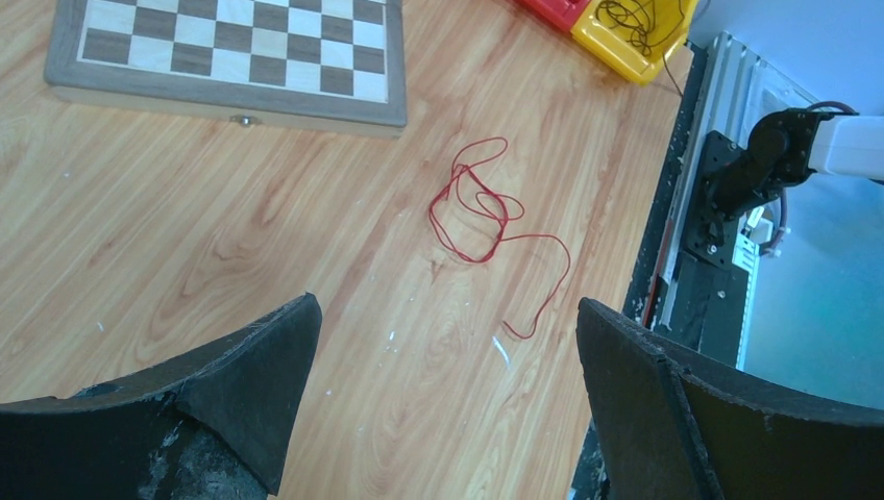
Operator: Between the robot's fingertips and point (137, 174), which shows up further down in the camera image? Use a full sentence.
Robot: In the camera image, the robot's fingertips appear further down.
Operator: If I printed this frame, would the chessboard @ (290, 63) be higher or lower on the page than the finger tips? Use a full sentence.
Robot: In the frame, the chessboard @ (290, 63) appears higher than the finger tips.
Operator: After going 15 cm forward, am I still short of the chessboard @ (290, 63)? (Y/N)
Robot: Y
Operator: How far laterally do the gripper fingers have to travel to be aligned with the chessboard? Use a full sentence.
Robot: The lateral offset of the chessboard from the gripper fingertips is 14.8 cm left.
